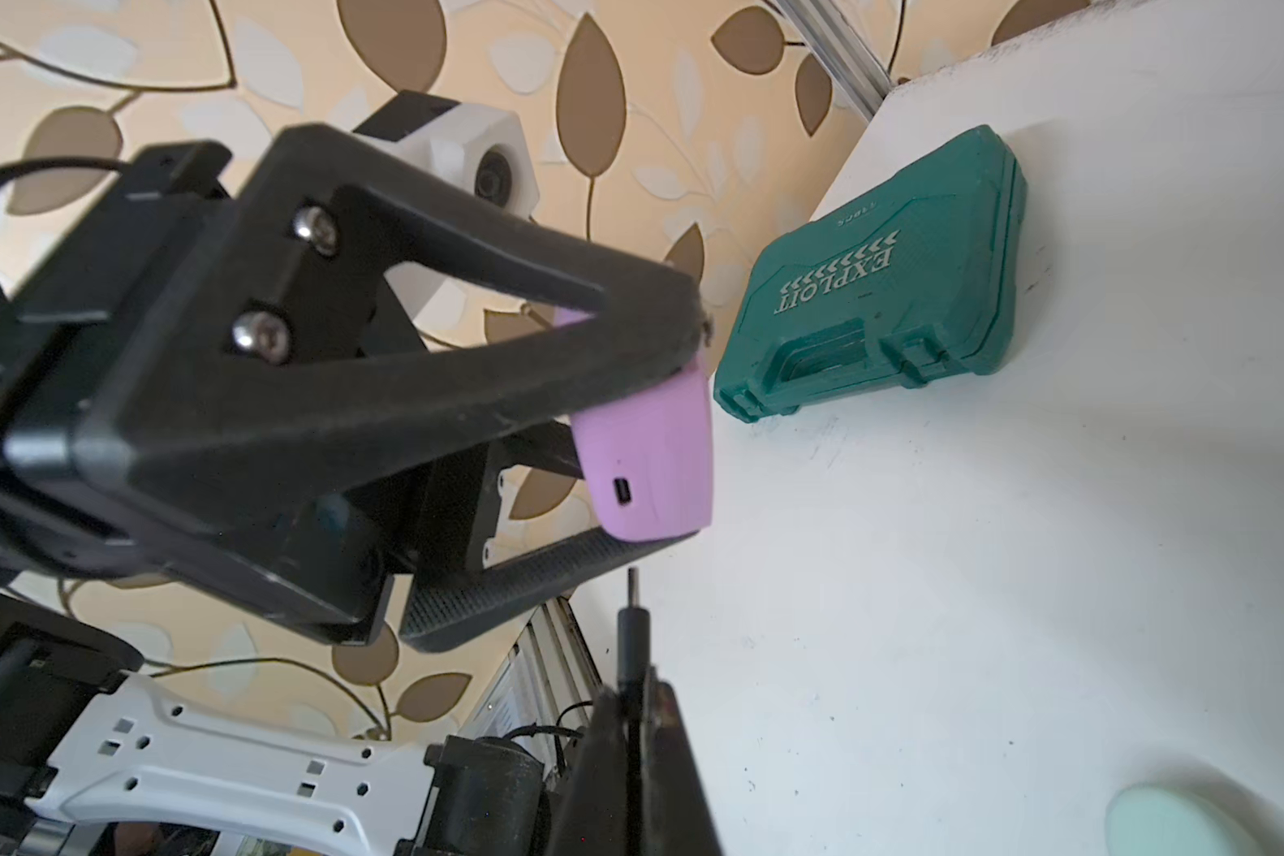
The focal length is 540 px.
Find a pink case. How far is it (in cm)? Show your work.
Position in the image: (674, 486)
Opposite edges: (581, 464), (711, 438)
Size in pixels = √((711 − 581)² + (464 − 438)²) = 133 px
Actual size ≈ 2.6 cm
Distance = focal length × actual size / size in pixels = 540 × 2.6 / 133 = 10.6 cm
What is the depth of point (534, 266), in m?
0.095
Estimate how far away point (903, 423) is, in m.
0.389
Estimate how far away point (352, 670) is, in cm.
65.2
